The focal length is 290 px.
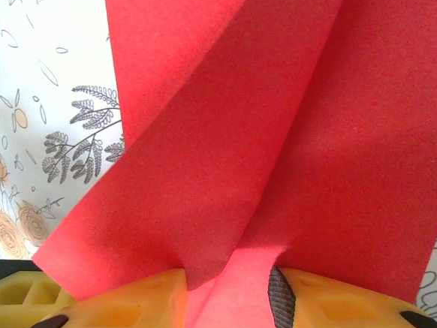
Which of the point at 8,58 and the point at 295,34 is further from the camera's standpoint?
the point at 8,58

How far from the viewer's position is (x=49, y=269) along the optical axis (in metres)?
0.087

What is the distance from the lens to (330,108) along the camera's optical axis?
67 mm

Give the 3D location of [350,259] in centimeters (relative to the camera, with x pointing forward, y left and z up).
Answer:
(7.5, -3.5, -2.5)

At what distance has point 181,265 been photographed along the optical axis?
0.091 m

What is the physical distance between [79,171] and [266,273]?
0.089 metres

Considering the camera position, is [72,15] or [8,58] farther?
[8,58]

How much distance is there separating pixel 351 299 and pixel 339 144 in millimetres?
37

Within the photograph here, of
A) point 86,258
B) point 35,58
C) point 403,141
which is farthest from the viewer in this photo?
point 35,58

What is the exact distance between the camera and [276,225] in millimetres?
83

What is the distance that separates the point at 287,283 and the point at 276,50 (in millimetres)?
59

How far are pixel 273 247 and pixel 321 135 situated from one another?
0.036 m

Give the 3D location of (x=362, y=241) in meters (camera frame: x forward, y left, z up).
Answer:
(0.072, -0.037, -0.020)

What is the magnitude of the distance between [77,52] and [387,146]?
0.103 metres

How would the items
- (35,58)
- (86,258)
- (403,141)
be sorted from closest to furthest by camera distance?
(403,141)
(86,258)
(35,58)

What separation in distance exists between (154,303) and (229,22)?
68mm

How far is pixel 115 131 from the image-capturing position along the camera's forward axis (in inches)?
4.23

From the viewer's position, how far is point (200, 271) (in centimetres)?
9.3

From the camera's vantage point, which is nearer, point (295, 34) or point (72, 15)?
point (295, 34)

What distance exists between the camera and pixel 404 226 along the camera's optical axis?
6.6 cm

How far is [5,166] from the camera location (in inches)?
6.35

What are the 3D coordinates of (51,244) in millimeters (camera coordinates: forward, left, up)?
(85, 48, -23)

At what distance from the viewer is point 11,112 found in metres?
0.140
